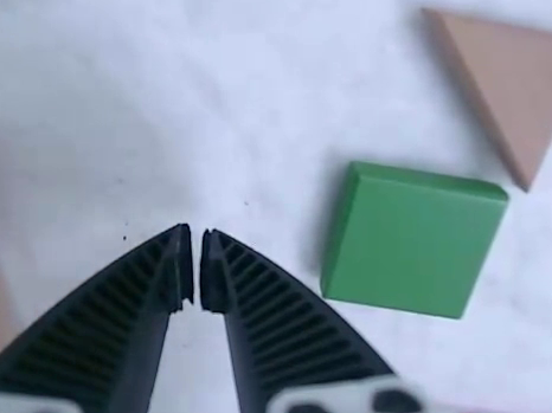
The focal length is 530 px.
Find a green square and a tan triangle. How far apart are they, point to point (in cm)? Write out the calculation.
Green square: pixel (412, 231), depth ≈ 12.5 cm
Tan triangle: pixel (518, 71), depth ≈ 11.2 cm
Offset in the image plane ≈ 3.9 cm
Depth offset = 12.5 - 11.2 = 1.3 cm
Straight-line distance = √(offset in the image plane² + depth offset²) = √(3.9² + 1.3²) = 4.1 cm
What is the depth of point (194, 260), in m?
0.141
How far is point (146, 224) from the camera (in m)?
0.137
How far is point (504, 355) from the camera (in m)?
0.149
